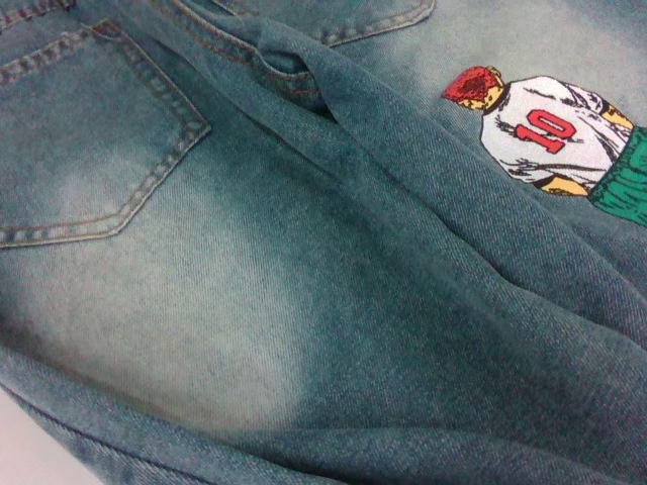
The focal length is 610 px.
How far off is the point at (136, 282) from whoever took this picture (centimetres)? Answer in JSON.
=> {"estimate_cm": 27}
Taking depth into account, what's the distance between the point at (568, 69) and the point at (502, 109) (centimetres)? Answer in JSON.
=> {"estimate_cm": 4}
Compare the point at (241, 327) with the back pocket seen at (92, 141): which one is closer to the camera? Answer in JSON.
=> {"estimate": "point at (241, 327)"}
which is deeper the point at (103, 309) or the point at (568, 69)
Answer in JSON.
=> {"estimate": "point at (568, 69)"}
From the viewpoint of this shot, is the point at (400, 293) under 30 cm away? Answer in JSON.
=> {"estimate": true}
